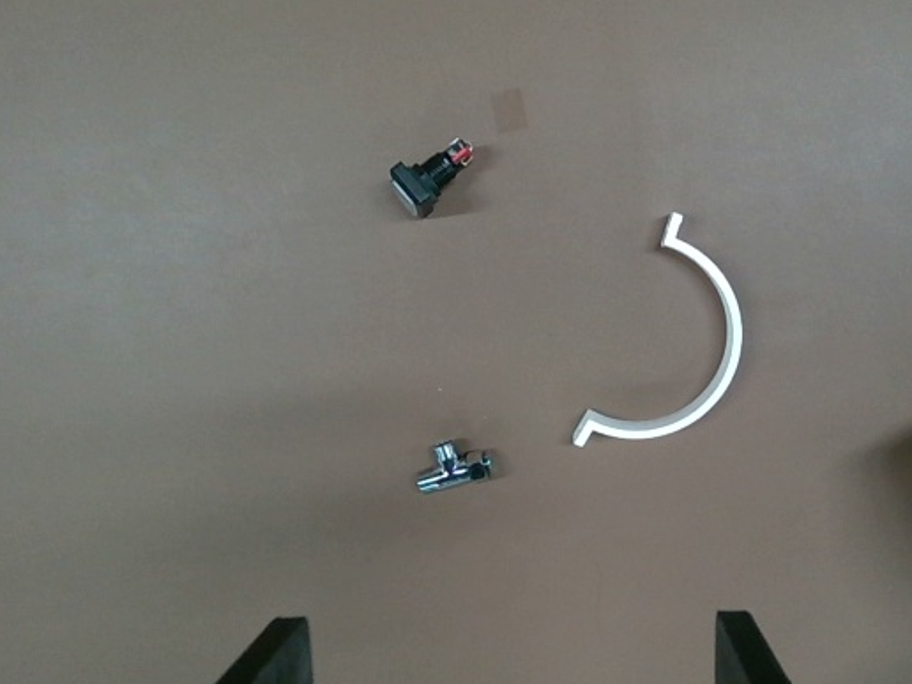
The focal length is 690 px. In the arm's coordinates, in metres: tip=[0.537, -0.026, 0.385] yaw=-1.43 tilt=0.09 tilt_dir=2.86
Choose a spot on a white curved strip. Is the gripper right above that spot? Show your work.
White curved strip: at (592, 423)
Where the gripper would land: (566, 364)
Error right in the image: about 0.020 m
Error up in the image: about -0.044 m
Image right, in the arm's axes = (cos(yaw), sin(yaw)) = (cos(-1.43), sin(-1.43)) = (0.140, -0.990)
Image up, in the arm's axes = (-sin(yaw), cos(yaw)) = (0.990, 0.140)
Move = error right * image right + error up * image up = 0.020 * (0.140, -0.990) + (-0.044) * (0.990, 0.140) = (-0.041, -0.026) m
Target = tip + move = (0.537, -0.026) + (-0.041, -0.026) = (0.496, -0.052) m
Length of the move = sqrt((-0.041)^2 + (-0.026)^2) = 0.049 m
Lined up (within 0.02 m)? 0.049 >= 0.02, so no
